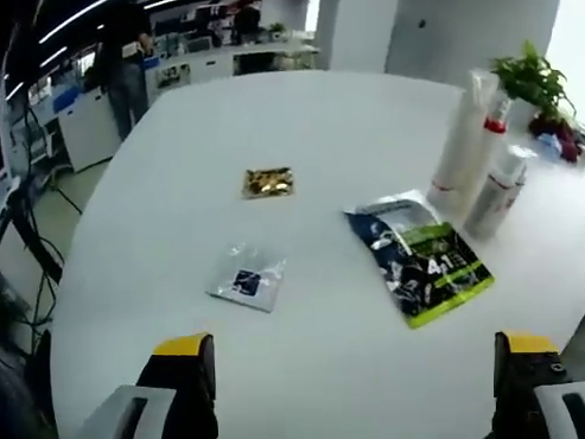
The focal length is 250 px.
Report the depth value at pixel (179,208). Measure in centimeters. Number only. 30
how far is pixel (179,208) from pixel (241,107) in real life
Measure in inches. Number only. 15
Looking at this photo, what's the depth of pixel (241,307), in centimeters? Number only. 20
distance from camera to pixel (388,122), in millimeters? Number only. 495
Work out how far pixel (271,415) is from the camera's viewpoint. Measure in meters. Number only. 0.14
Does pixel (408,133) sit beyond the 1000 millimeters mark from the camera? no
